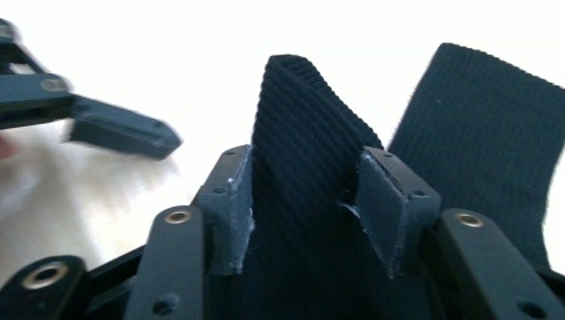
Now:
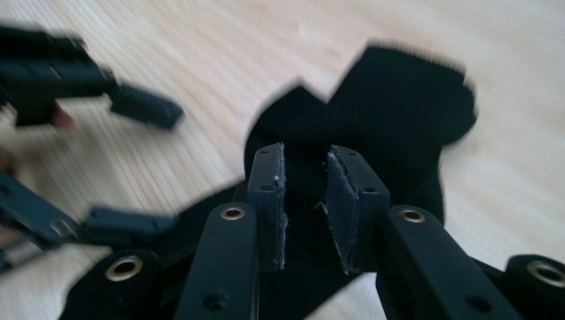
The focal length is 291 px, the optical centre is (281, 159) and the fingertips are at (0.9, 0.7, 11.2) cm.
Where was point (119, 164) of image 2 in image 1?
[85, 204]
